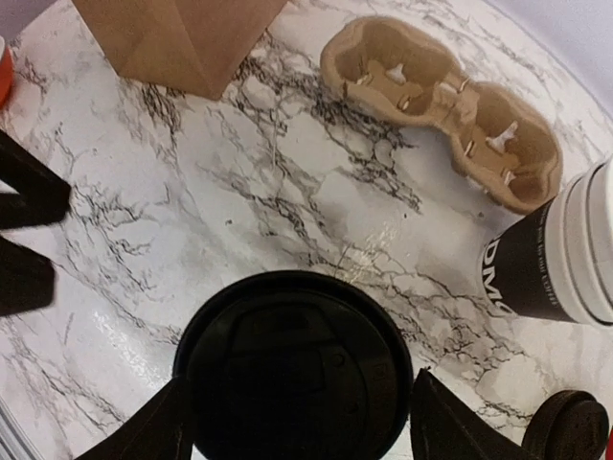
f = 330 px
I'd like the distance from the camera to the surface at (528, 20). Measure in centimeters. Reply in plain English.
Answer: Seen from the camera, the surface at (528, 20) lies at a depth of 31.5 centimeters.
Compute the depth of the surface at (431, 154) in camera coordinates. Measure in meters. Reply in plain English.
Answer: From the viewpoint of this photo, the surface at (431, 154) is 0.255 meters away.
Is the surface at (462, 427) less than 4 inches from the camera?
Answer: Yes
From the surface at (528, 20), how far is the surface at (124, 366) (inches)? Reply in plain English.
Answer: In the real scene, the surface at (528, 20) and the surface at (124, 366) are separated by 23.6 inches, point to point.
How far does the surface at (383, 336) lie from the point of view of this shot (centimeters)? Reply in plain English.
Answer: The z-distance from the camera to the surface at (383, 336) is 10.3 centimeters.
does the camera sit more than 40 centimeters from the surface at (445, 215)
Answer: No
